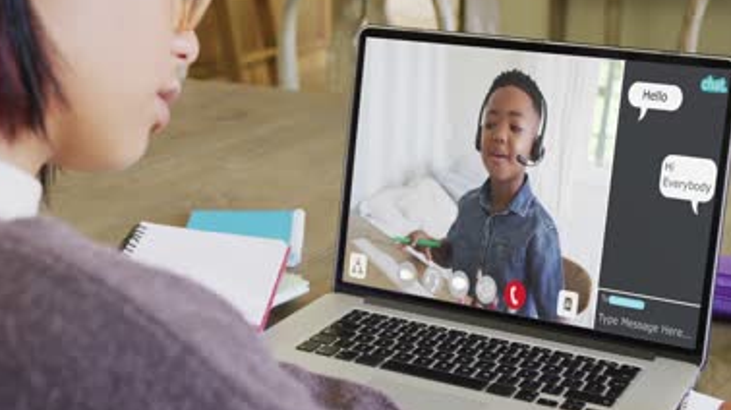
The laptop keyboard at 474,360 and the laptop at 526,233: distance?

The Euclidean distance from the laptop keyboard at 474,360 to the laptop at 526,233 measures 0.12m.

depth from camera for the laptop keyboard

The laptop keyboard sits 1.40m from the camera.

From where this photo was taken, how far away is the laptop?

The laptop is at a depth of 1.46m.

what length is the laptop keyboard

The longest measurement of the laptop keyboard is around 0.26m.

